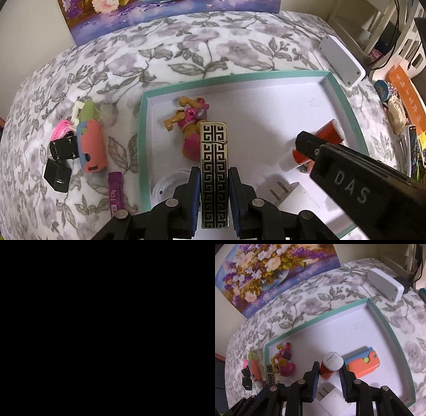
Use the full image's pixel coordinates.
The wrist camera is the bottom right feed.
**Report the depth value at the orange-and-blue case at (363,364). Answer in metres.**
~0.133 m

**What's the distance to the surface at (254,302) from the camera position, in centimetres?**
~39.6 cm

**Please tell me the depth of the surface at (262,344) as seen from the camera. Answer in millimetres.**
~288 mm

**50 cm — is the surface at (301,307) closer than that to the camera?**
yes

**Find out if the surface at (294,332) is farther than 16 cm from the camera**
yes

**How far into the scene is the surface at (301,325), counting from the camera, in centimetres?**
~21.1 cm

